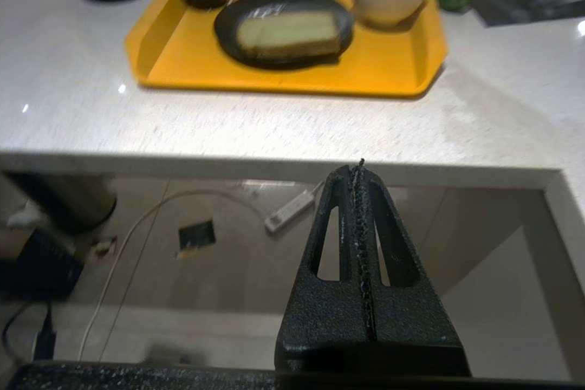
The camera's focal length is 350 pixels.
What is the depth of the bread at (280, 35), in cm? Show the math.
Actual span ≈ 13.5 cm
Endpoints: (237, 38), (338, 32)
Span in the image = √((338 − 237)² + (38 − 32)²) = 101 px
Depth = focal length × actual span / span in the image = 350 × 13.5 / 101 = 46.8 cm
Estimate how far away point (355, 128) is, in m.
0.406
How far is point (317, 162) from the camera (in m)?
0.378
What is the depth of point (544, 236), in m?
0.427
